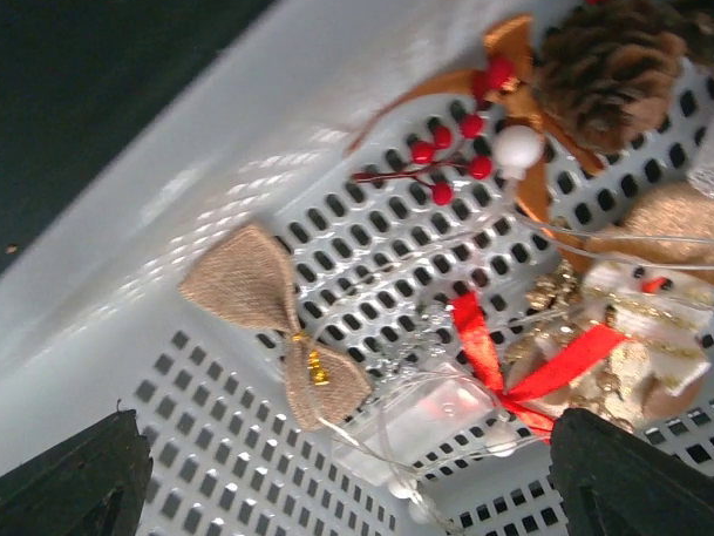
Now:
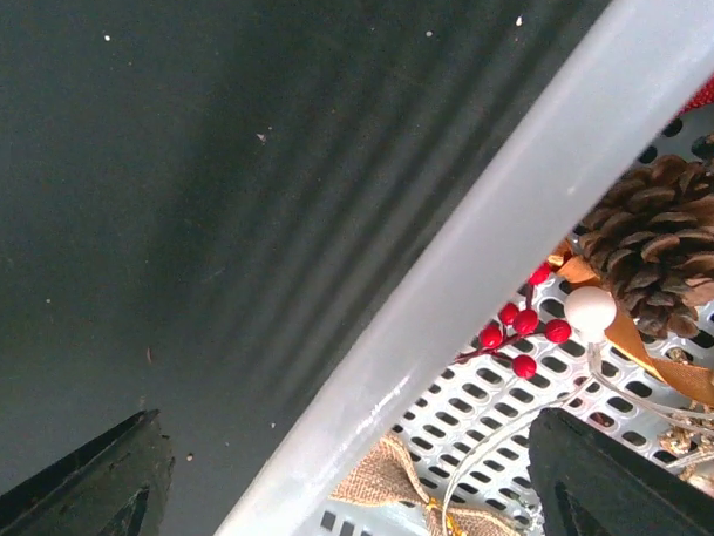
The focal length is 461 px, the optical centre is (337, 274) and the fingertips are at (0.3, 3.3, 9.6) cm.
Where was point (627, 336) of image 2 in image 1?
[534, 191]
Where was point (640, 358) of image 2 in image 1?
[537, 215]
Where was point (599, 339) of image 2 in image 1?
[519, 176]
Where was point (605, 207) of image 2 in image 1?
[578, 25]
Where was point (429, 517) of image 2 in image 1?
[293, 350]
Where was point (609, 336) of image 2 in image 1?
[521, 185]
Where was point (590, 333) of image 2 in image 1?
[513, 167]
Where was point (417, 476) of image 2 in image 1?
[293, 304]
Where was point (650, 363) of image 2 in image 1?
[543, 221]
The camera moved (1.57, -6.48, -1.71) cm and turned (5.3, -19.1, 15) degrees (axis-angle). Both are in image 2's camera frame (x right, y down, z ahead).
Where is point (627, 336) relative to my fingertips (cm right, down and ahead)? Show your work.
Same point in image 1: (534, 191)
Lens distortion: small
With the camera's turn undone = (534, 191) rotated by (-5.3, 19.1, -15) degrees = (715, 140)
Shift in y = 140 - 336 = -196 px
Pixels from centre = 140 - 274 = -134 px
Depth = (focal length * move down - pixels from centre * move ahead) / shift = (461 * (-6.48) - (-134) * (-1.71)) / (-196) = (-2987.28 - 229.14) / (-196) = -3216.42 / (-196) = 16.4 cm
Right of the camera ~ 10.5 cm
Down from the camera ~ 2.2 cm
Offset = (right, down, depth) - fingertips = (10.5, 2.2, 16.4) - (0.3, 3.3, 9.6) = (10.2, -1.1, 6.8) cm
Between the fingers? no
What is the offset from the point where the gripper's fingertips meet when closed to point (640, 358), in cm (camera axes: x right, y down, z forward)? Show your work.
Same point in image 1: (537, 215)
Lens distortion: small
With the camera's turn undone = (537, 215) rotated by (-5.3, 19.1, -15) degrees = (729, 166)
Shift in y = 166 - 358 = -192 px
Pixels from centre = 166 - 274 = -108 px
Depth = (focal length * move down - pixels from centre * move ahead) / shift = (461 * (-6.48) - (-108) * (-1.71)) / (-192) = (-2987.28 - 184.68) / (-192) = -3171.96 / (-192) = 16.5 cm
Right of the camera ~ 11.0 cm
Down from the camera ~ 3.1 cm
Offset = (right, down, depth) - fingertips = (11.0, 3.1, 16.5) - (0.3, 3.3, 9.6) = (10.7, -0.2, 6.9) cm
Between the fingers? no
